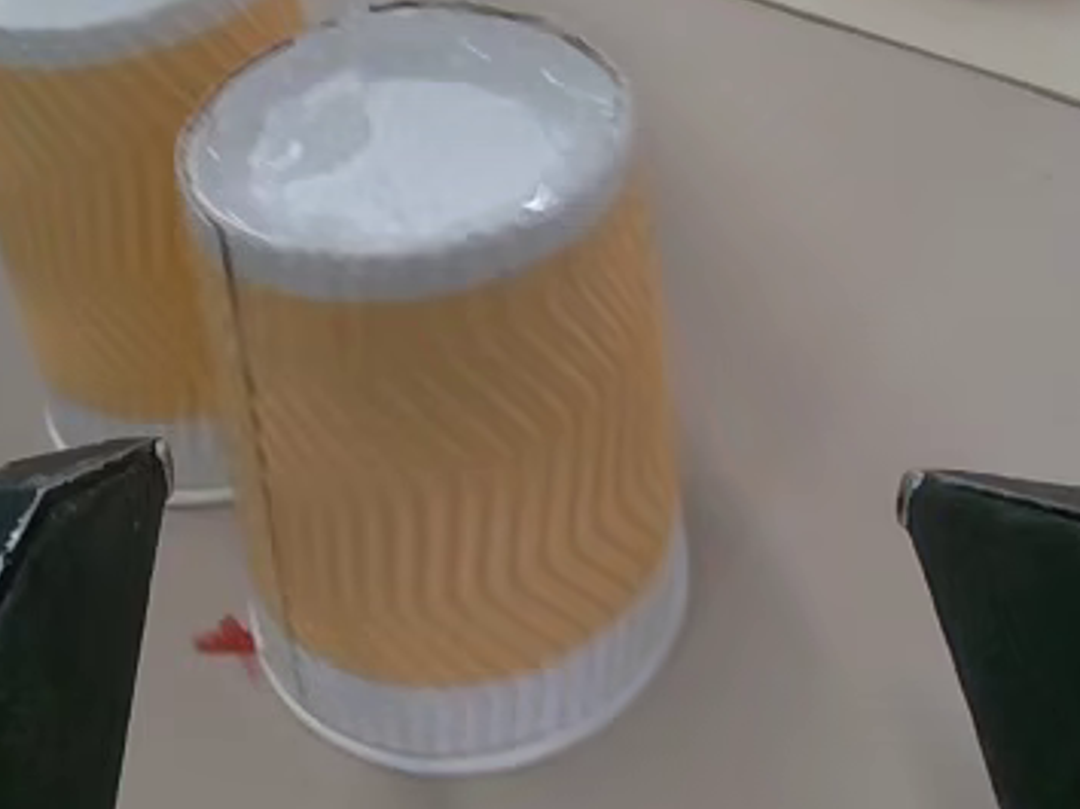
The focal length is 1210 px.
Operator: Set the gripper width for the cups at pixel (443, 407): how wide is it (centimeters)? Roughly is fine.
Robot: I'd put it at 6cm.
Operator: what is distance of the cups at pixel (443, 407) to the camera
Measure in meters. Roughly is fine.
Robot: Around 0.14m.
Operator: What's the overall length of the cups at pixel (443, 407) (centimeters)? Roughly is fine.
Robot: About 11cm, I think.
